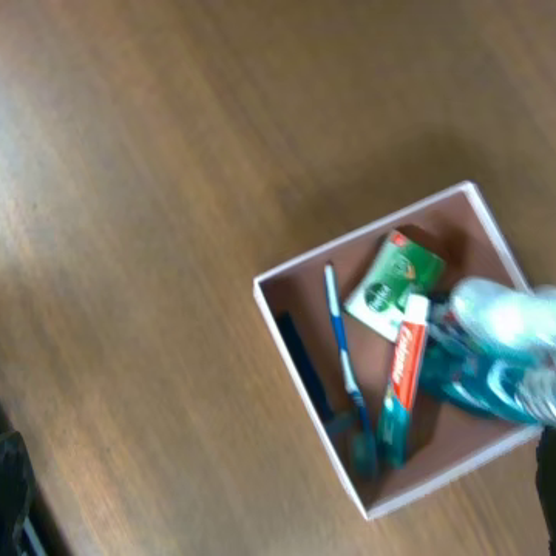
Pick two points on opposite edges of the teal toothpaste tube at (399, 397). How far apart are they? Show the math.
Real size ≈ 14.5 cm
Edges: (388, 461), (418, 295)
Size in the image = √((418 - 388)² + (461 - 295)²) = 169 px
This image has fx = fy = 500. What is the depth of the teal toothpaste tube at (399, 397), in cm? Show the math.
Depth = focal length × real size / size in the image = 500 × 14.5 / 169 = 42.9 cm
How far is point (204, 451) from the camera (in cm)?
44.6
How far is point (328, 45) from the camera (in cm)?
51.4
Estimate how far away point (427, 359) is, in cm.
43.8
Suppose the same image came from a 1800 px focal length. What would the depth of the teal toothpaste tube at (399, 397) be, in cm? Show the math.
Depth = focal length × real size / size in the image = 1800 × 14.5 / 169 = 154.4 cm
